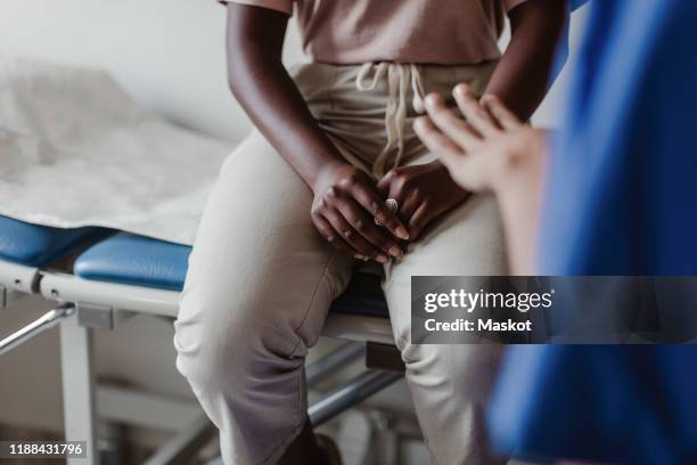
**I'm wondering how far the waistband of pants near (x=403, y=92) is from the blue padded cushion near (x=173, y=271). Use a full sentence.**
The estimated distance from the waistband of pants near (x=403, y=92) to the blue padded cushion near (x=173, y=271) is 1.8 ft.

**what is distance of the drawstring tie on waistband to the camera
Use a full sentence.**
From where the picture was taken, the drawstring tie on waistband is about 7.2 ft away.

